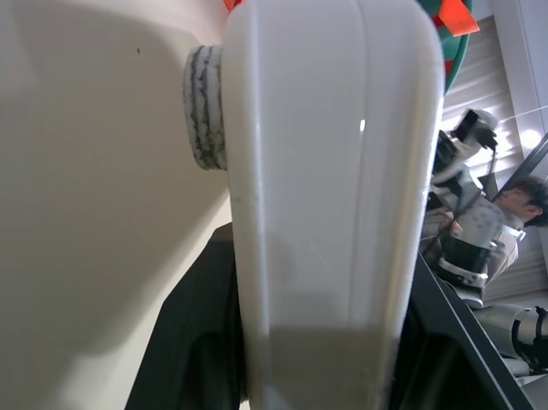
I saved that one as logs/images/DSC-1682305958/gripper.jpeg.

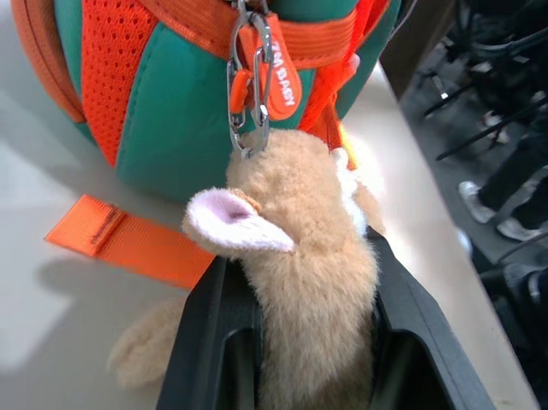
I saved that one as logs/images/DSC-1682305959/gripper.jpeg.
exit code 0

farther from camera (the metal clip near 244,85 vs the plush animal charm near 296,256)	metal clip
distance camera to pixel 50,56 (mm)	125
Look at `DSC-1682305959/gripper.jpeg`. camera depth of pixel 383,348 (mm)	60
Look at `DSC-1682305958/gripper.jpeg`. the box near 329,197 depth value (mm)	56
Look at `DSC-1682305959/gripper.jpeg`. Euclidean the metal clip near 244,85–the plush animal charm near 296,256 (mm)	47
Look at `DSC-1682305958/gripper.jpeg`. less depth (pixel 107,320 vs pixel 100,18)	pixel 107,320
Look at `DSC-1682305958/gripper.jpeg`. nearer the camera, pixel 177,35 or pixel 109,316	pixel 109,316
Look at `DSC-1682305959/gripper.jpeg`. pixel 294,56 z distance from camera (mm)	98
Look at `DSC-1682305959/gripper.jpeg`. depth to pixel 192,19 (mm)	90
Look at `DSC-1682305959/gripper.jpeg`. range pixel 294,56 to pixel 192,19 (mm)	30
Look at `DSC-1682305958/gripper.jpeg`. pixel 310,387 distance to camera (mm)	63
